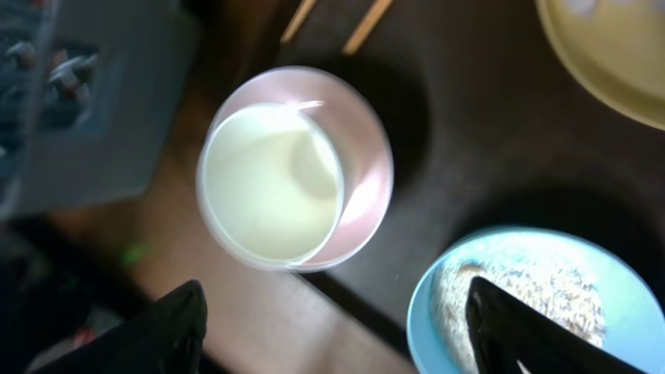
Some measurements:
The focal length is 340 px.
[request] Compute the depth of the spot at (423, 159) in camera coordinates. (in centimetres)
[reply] Approximately 22.3 centimetres.
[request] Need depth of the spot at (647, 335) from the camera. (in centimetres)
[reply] About 16.5 centimetres from the camera.
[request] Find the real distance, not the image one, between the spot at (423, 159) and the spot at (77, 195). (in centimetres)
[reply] The distance is about 24.8 centimetres.
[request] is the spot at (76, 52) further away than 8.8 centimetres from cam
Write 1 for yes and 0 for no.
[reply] 1
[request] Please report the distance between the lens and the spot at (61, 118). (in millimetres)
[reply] Roughly 204 millimetres.
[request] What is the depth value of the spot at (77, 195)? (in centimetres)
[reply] Roughly 24.3 centimetres from the viewpoint.
